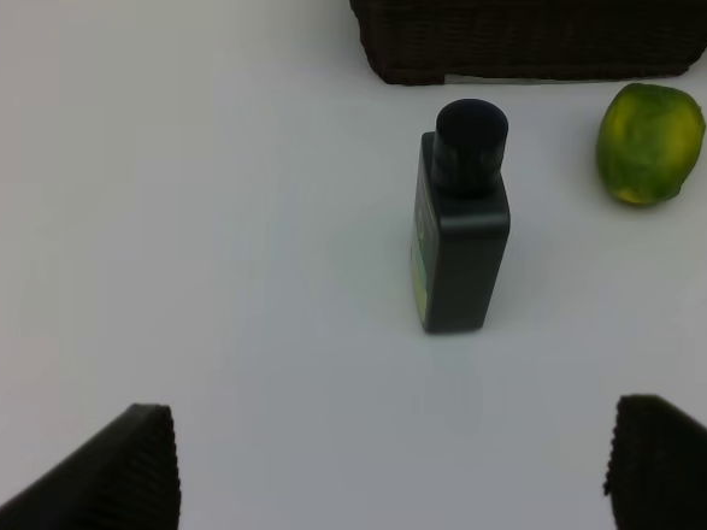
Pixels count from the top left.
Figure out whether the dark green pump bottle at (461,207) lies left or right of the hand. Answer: Right.
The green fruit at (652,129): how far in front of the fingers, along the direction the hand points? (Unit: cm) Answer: ~32.4 centimeters.
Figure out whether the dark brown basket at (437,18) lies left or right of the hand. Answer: Right.
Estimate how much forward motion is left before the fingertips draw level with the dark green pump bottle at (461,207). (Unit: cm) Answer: ~21.3 centimeters.
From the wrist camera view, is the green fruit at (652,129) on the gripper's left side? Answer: No.
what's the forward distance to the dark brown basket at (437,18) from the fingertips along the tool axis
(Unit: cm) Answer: ~38.9 centimeters.
